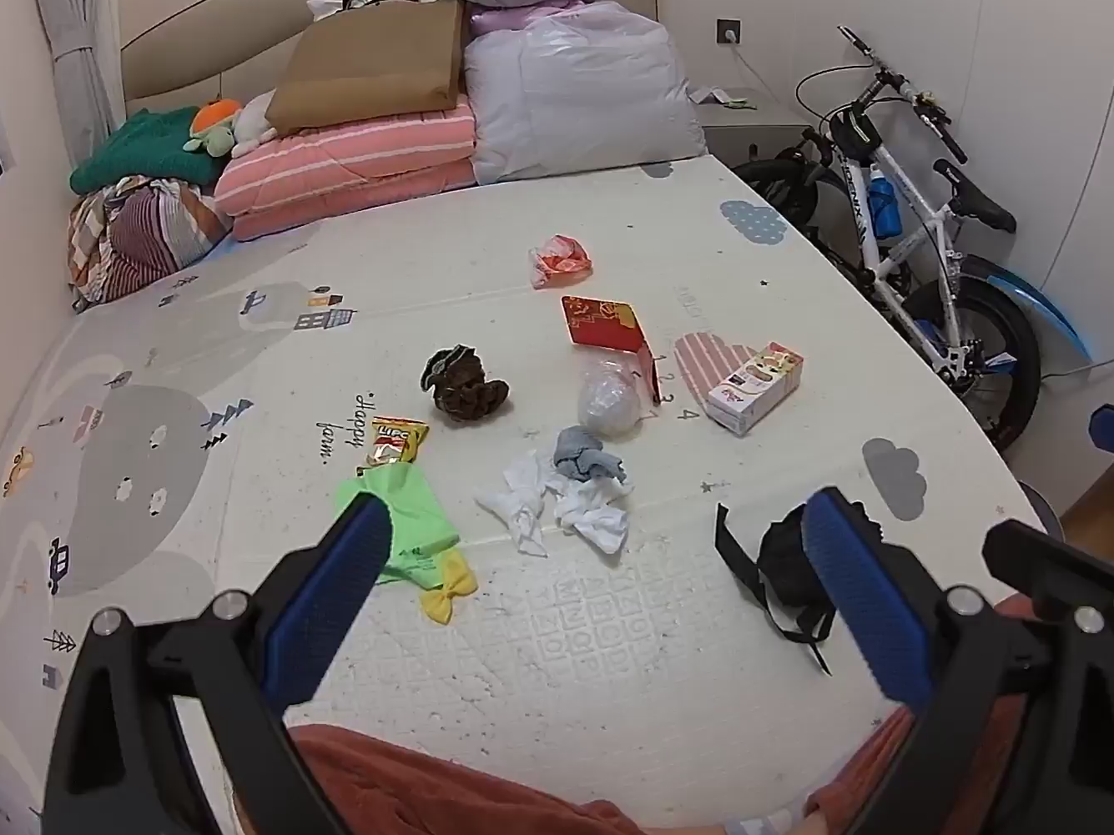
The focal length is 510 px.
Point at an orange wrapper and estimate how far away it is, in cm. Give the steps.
Pixel: (561, 259)
Endpoints: (532, 261), (591, 261)
Size in the image = 591 − 532 = 59 px
Real size ≈ 8.9 cm
Depth = focal length × real size ÷ size in the image = 510 × 8.9 ÷ 59 = 76.9 cm
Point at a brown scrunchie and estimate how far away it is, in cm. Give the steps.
Pixel: (465, 384)
Endpoints: (433, 355), (489, 415)
Size in the image = √((489 − 433)² + (415 − 355)²) = 82 px
Real size ≈ 9.4 cm
Depth = focal length × real size ÷ size in the image = 510 × 9.4 ÷ 82 = 58.5 cm
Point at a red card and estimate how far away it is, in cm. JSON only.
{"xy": [607, 324], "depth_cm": 60.6}
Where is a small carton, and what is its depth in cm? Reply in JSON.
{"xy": [757, 389], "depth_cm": 53.9}
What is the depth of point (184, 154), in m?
0.851
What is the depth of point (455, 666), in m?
0.372
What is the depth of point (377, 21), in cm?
88.2
